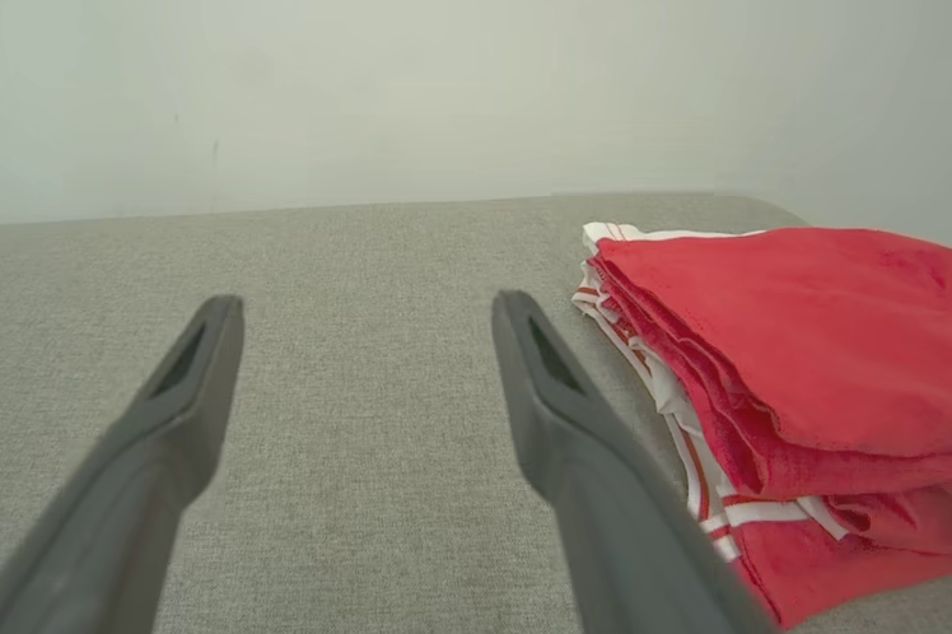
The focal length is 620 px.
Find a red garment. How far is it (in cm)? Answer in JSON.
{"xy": [861, 350], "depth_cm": 22.9}
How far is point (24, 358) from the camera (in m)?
0.33
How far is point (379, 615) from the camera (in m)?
0.22
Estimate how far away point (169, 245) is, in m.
0.44
